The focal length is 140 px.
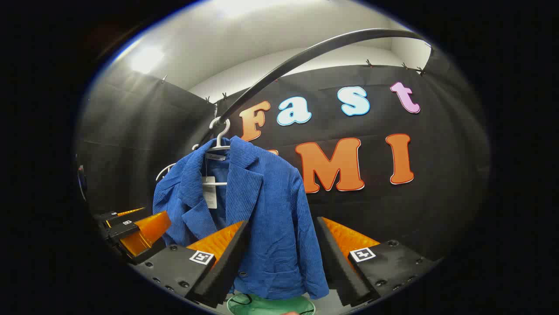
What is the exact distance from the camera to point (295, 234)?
0.994ft

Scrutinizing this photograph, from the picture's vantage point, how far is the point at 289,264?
0.276m

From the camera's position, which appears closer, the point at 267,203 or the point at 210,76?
the point at 267,203

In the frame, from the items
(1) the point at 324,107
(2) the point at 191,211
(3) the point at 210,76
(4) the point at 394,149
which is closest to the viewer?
(2) the point at 191,211

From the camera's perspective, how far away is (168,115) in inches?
33.24

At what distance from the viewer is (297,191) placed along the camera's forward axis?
308mm

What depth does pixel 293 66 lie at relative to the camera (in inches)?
6.24

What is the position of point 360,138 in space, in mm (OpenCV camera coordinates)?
(433, -136, 670)

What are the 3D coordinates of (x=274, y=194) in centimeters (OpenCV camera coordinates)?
(-1.4, 8.6, 30.4)

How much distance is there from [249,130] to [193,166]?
782 mm

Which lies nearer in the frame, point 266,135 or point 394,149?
point 394,149

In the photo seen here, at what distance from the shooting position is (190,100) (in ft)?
3.420

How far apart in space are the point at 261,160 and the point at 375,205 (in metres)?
0.673

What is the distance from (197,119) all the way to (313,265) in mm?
1448

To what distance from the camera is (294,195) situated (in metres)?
0.308

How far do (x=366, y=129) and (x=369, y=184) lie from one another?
338 millimetres

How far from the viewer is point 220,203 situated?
1.139ft

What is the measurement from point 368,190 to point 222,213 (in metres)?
0.683

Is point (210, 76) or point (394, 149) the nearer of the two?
point (394, 149)

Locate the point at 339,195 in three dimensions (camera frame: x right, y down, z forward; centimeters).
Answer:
(31.6, 21.1, 69.3)

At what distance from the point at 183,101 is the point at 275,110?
36.06 inches

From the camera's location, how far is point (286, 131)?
87.3cm

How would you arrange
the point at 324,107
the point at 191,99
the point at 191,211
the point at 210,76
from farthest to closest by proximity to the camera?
the point at 210,76, the point at 191,99, the point at 324,107, the point at 191,211
